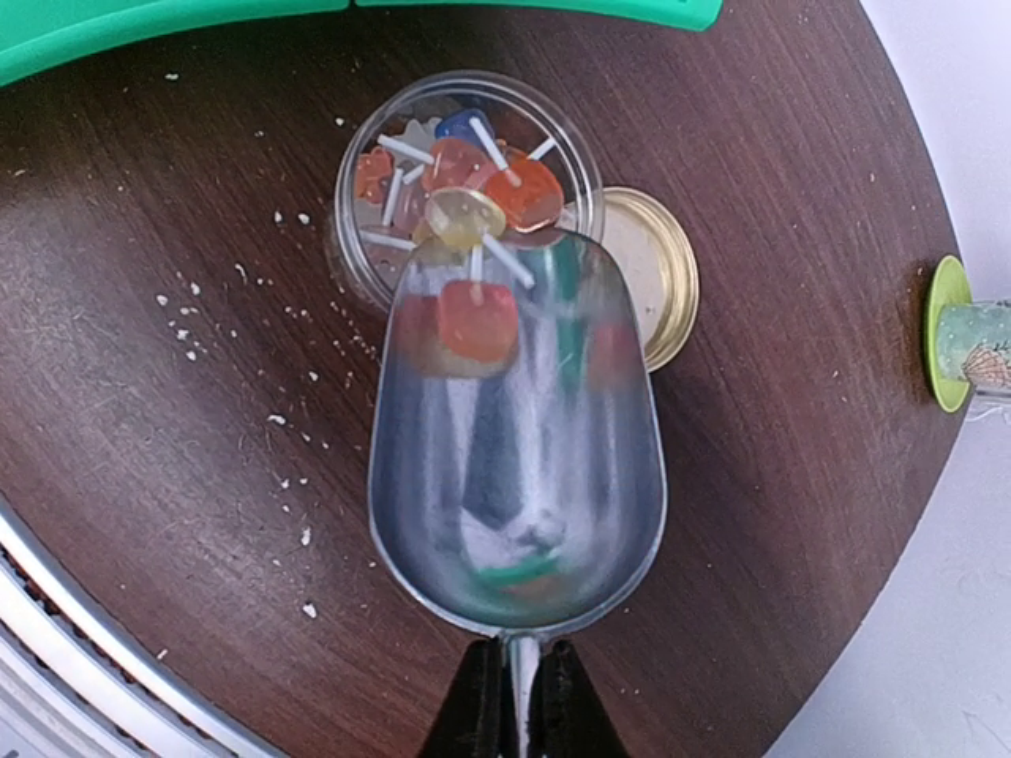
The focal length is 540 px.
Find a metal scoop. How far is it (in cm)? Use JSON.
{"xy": [517, 488], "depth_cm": 9.5}
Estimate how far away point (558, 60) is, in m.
0.22
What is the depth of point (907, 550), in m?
0.42
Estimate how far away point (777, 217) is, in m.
0.29
